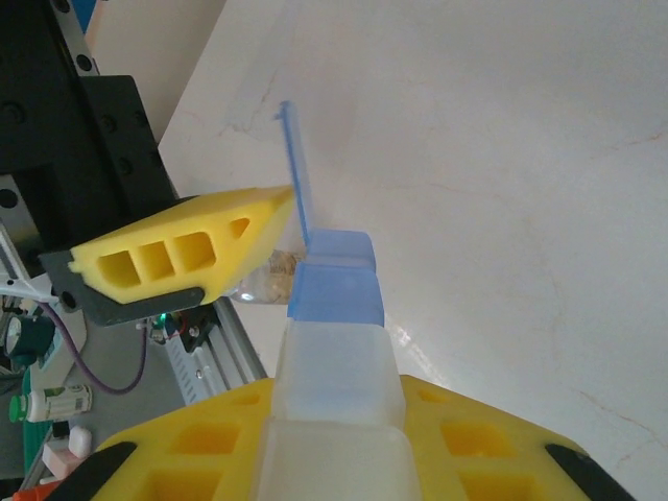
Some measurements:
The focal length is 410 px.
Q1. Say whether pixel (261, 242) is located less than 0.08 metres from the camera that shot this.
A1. no

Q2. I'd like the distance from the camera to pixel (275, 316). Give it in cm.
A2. Depth: 42.0 centimetres.

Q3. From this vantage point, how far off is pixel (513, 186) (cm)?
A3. Depth: 27.4 centimetres.

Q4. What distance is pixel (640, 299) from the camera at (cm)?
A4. That's 22.0 centimetres.

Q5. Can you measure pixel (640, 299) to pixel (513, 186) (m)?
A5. approx 0.099 metres

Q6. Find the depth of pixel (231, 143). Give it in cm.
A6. Estimated at 51.7 centimetres.

